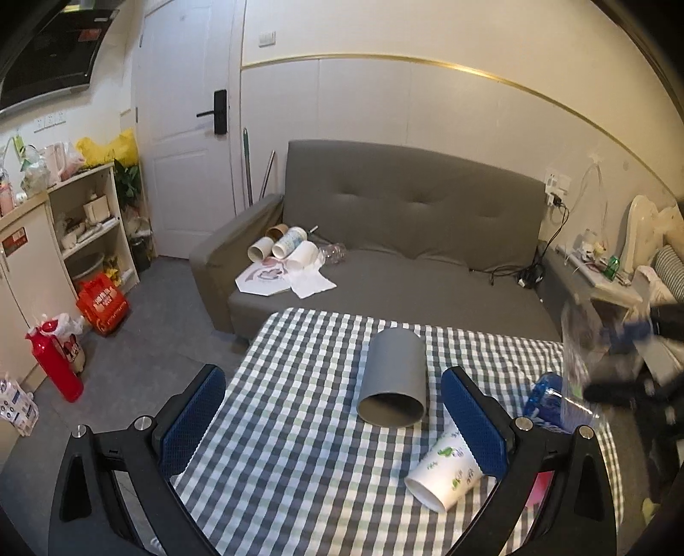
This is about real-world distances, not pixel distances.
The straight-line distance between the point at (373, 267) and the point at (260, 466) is 826 mm.
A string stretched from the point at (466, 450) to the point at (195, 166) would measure 1623 mm.
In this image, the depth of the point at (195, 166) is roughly 1230 mm.
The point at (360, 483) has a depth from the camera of 205 mm.
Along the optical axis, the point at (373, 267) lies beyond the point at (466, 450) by 788 mm.
